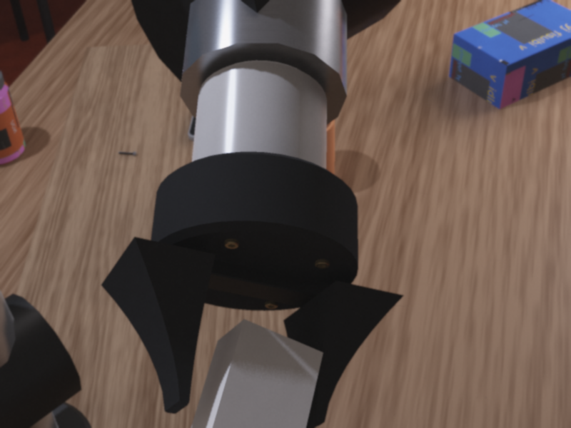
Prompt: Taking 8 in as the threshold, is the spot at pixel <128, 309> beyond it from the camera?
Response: Yes.

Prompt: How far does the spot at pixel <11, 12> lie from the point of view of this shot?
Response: 111.1 in.

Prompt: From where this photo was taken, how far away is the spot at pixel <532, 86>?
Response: 41.7 in.

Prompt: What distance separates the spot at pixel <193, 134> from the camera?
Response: 39.9 in.

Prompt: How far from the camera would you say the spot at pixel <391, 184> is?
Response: 37.2 in.

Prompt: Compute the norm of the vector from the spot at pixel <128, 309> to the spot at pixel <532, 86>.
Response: 34.4 in.

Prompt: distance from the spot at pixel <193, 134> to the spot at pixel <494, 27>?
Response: 16.2 in.

